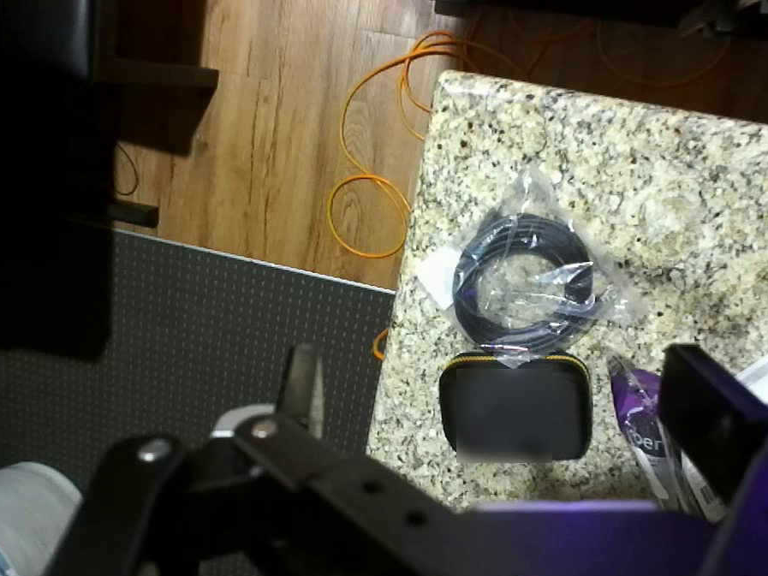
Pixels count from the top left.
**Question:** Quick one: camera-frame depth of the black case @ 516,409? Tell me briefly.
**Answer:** It's about 0.578 metres away.

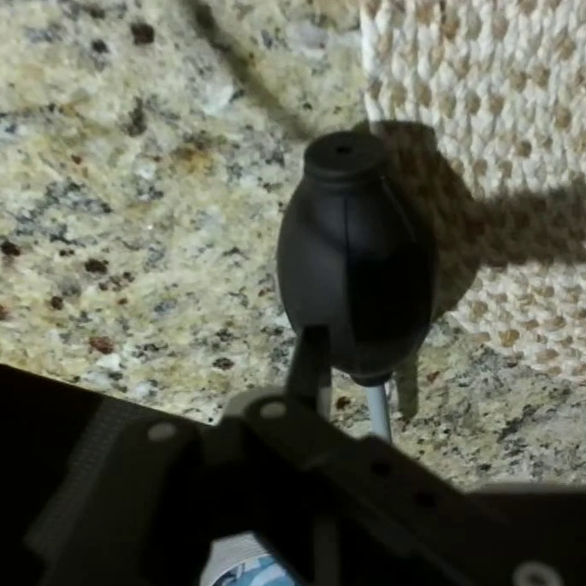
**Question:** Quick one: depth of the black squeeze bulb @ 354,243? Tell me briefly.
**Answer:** It's about 0.179 metres away.

